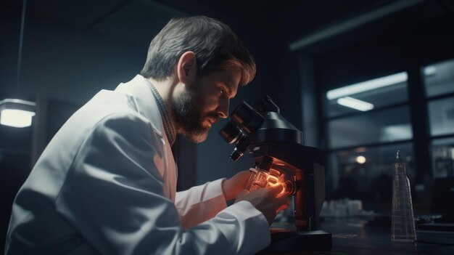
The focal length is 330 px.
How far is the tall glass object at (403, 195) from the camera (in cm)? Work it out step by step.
Endpoints: (399, 150), (399, 241)
Physical span ≈ 27.8 cm
Span in the image = 241 − 150 = 91 px
Depth = focal length × physical span / span in the image = 330 × 27.8 / 91 = 100.8 cm
